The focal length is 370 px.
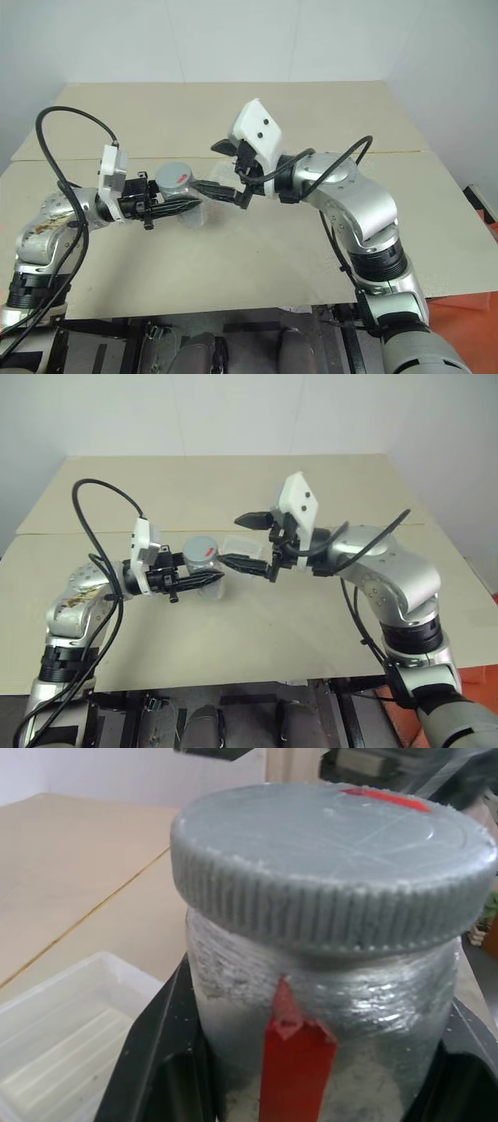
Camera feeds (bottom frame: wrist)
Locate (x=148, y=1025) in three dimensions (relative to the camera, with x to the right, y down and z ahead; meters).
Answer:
(-0.018, 0.016, 0.066)

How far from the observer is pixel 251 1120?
0.066 m

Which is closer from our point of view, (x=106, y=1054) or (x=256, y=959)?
(x=256, y=959)

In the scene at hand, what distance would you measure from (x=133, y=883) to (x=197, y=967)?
38.6 cm

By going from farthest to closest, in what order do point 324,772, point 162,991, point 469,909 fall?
point 324,772 > point 162,991 > point 469,909

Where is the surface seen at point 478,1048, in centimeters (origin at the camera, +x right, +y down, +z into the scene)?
(3.9, 1.9, 6.0)

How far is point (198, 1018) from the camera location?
0.066 metres

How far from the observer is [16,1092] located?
20.0 cm

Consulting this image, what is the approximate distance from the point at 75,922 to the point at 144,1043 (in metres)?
0.322

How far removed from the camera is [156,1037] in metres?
0.063

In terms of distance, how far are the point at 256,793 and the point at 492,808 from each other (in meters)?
0.263

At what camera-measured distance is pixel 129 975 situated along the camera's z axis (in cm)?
26.3

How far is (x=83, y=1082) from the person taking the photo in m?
0.208

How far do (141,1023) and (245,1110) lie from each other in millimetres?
24

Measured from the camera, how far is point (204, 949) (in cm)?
5.8

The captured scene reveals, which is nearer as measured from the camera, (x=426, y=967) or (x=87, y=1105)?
(x=426, y=967)

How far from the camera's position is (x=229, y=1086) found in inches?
2.54

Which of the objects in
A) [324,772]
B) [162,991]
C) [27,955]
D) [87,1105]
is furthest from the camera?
[27,955]

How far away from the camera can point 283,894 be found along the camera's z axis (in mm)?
50

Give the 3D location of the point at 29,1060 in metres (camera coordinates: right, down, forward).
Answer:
(-0.129, 0.074, 0.217)

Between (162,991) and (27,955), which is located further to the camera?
(27,955)
